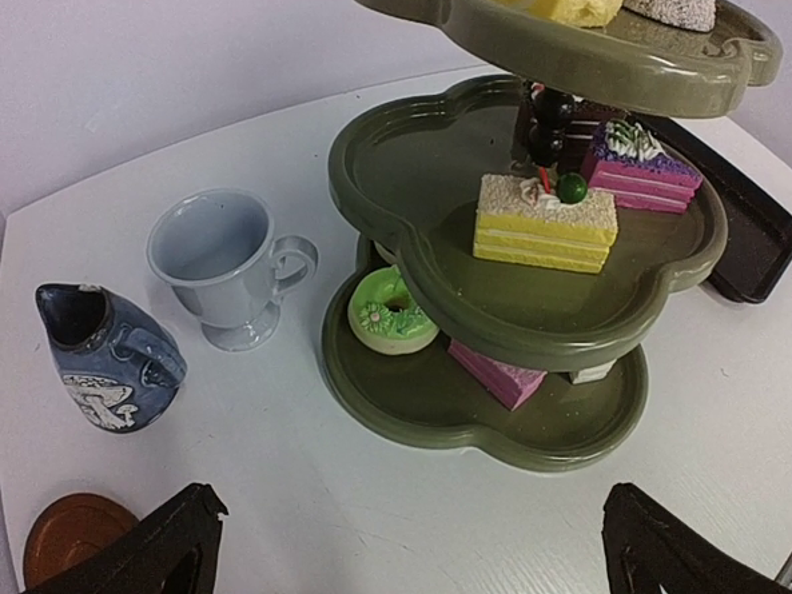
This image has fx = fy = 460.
The small blue jug: nearer than 200 mm to the end effector's fingertips?
(A) No
(B) Yes
Answer: A
How far away from the viewer does the pink-and-purple slice seen at (660, 183) sit?
(A) 423 mm
(B) 72 mm
(C) 130 mm
(D) 234 mm
Answer: D
Where is the brown coaster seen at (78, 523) relative to my fingertips, in my own frame?
(A) 226 mm left; 152 mm down; 65 mm forward
(B) 226 mm right; 152 mm down; 65 mm forward
(C) 226 mm right; 152 mm up; 65 mm forward
(D) 226 mm left; 152 mm up; 65 mm forward
Answer: A
Is the green doughnut seen at (383, 315) inside 100 mm of the manipulator's finger tips?
(A) Yes
(B) No
Answer: B
